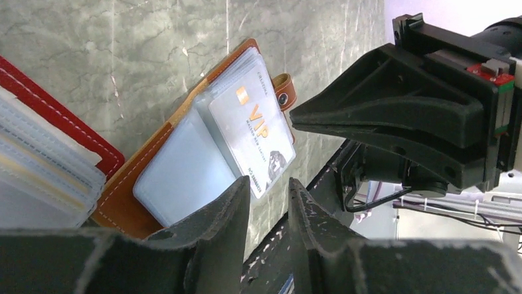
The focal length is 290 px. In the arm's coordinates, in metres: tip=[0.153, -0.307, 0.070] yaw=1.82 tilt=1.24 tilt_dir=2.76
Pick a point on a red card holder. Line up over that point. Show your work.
Red card holder: pixel (18, 84)
Spot straight below the gripper: (208, 176)
Error right in the image ≈ -0.086 m
Error up in the image ≈ 0.039 m
Image right, in the arm's axes = (cos(yaw), sin(yaw)) = (cos(1.82), sin(1.82)) = (-0.247, 0.969)
Image up, in the arm's axes = (-sin(yaw), cos(yaw)) = (-0.969, -0.247)
Move = error right × image right + error up × image up = -0.086 × (-0.247, 0.969) + 0.039 × (-0.969, -0.247) = (-0.017, -0.093) m
Target = tip + move = (0.153, -0.307) + (-0.017, -0.093) = (0.136, -0.400) m
Distance to move = √((-0.017)² + (-0.093)²) = 0.095 m
Lined up to begin with (within 0.02 m)? 0.095 ≥ 0.02, so no
